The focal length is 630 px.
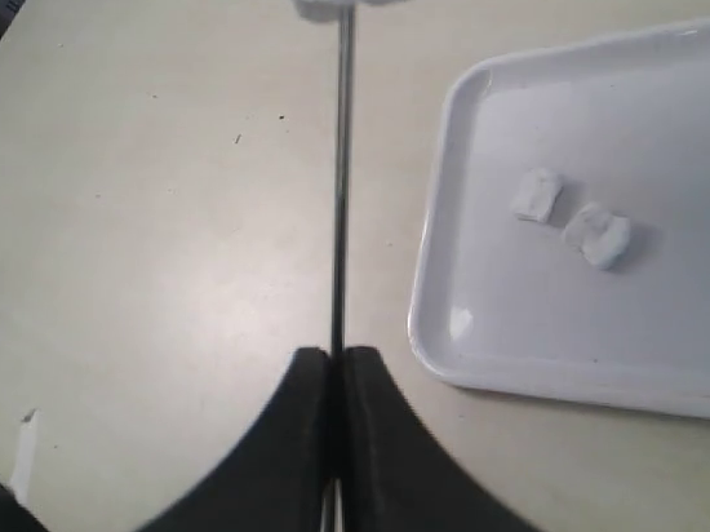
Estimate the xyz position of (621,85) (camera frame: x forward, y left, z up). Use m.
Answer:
(0.335, -0.140, 0.095)

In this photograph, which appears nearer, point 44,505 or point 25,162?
point 44,505

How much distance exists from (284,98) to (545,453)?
314 mm

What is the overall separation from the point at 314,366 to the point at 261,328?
298mm

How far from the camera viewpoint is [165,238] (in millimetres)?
484

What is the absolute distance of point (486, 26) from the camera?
0.40 m

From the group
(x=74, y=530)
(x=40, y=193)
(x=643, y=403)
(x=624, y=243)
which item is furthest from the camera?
(x=40, y=193)

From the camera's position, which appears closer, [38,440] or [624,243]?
[624,243]

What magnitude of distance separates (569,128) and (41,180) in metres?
0.51

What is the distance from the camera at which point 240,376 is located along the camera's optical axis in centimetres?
39.3

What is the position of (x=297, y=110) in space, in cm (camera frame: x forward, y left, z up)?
(46.5, 4.3, 11.6)

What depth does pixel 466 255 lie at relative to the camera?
0.34 m

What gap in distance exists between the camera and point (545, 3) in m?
0.39

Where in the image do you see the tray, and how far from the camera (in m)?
(664,366), 0.276 m

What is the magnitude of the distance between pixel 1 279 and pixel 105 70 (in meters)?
0.23

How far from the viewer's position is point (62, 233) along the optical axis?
563mm

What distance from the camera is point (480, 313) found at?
1.074 ft

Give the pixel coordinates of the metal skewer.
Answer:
(340, 186)

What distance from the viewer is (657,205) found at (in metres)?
0.30
